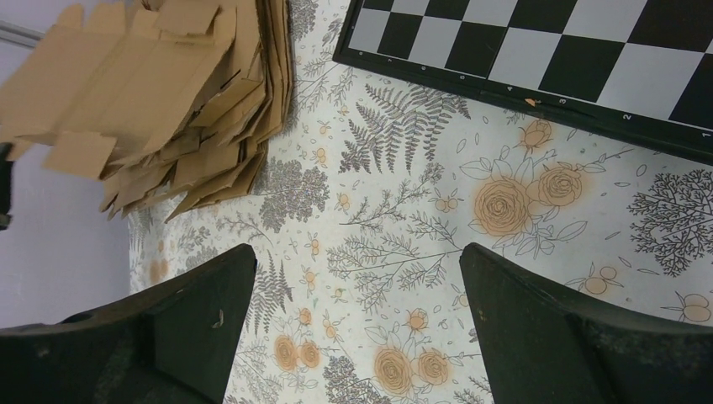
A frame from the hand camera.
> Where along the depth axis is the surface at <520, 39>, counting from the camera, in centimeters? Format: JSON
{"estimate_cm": 24.1}
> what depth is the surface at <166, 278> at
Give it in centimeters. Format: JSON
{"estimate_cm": 61.0}
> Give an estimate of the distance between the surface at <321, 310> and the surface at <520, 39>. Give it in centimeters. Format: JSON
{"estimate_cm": 29.7}
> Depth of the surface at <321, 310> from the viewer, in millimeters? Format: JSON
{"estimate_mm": 378}
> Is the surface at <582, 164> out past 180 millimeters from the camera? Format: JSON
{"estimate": true}
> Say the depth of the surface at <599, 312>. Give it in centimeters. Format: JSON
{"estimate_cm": 7.6}
